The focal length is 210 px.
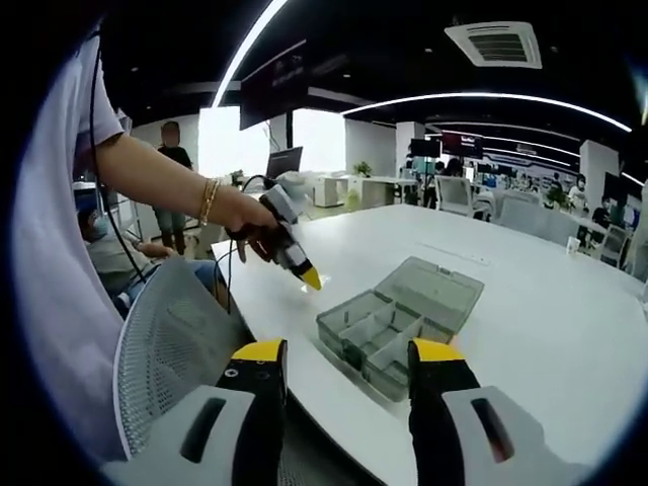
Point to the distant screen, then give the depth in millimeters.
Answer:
(461, 142), 2391 millimeters

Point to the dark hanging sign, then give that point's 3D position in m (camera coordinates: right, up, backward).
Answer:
(273, 86), at (-0.318, 0.771, -0.774)

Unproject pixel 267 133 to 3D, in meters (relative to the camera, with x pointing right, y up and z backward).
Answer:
(-1.631, 2.574, -4.130)

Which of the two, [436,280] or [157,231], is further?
[157,231]

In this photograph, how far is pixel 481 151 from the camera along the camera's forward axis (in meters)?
2.288

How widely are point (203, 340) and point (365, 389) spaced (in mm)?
217

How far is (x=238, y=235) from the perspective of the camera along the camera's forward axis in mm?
312

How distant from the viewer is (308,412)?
19.1cm

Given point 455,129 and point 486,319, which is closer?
point 486,319

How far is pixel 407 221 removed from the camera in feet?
3.246

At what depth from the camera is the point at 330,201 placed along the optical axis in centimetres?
503.2

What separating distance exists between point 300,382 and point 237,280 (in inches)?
12.88

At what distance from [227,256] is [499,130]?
22.780ft

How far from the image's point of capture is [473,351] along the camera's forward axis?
253mm

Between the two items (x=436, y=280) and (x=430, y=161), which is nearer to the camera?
(x=436, y=280)

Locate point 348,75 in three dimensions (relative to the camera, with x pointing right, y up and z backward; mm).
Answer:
(151, 2984, -2822)

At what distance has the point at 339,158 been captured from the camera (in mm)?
5494

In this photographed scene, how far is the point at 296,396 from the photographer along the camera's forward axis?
0.211 metres

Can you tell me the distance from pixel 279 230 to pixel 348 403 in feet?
0.853
